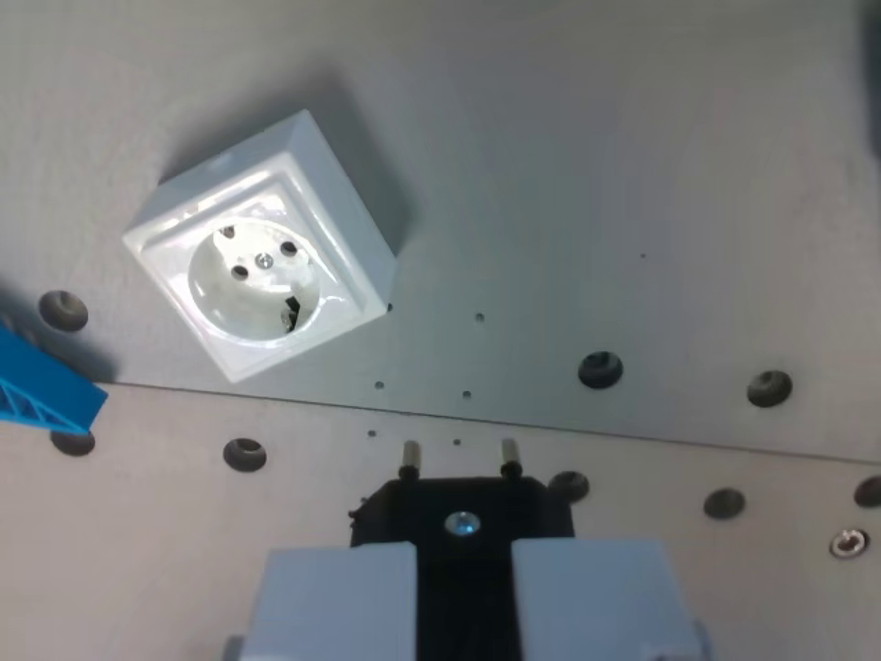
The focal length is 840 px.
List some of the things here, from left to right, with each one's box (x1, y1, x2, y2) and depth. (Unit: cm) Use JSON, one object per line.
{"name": "blue plastic part", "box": [0, 326, 107, 435], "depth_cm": 30.4}
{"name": "white power socket", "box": [124, 110, 396, 381], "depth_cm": 27.4}
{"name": "metal screw", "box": [830, 529, 870, 559], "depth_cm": 38.5}

